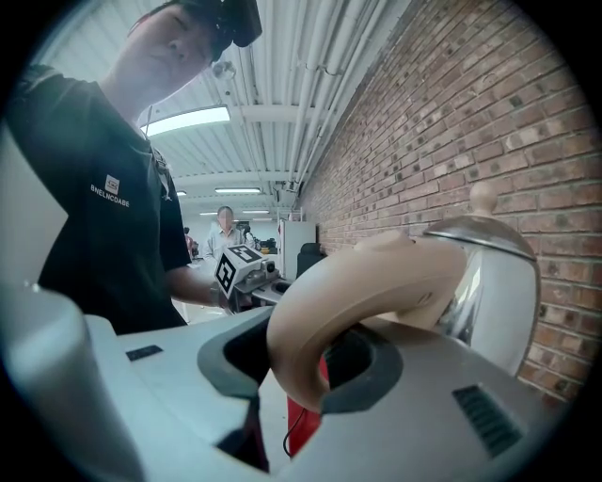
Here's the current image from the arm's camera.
Relative to the camera, the spot at pixel (182, 136) is deeper than the spot at pixel (339, 152) by 0.26 m.
Relative to the camera, the spot at pixel (290, 169) is deeper than the spot at pixel (338, 232) by 0.94 m.
Relative to the camera, the spot at pixel (251, 203) is deeper than the spot at pixel (293, 132) by 1.73 m.
The distance separating the spot at pixel (311, 144) and the spot at pixel (290, 169) is roughly 0.77 m.
The estimated distance from the spot at pixel (293, 132) to the spot at pixel (182, 136) is 1.84 m.
From where the picture was taken, the spot at pixel (311, 144) is about 1.73 m away.
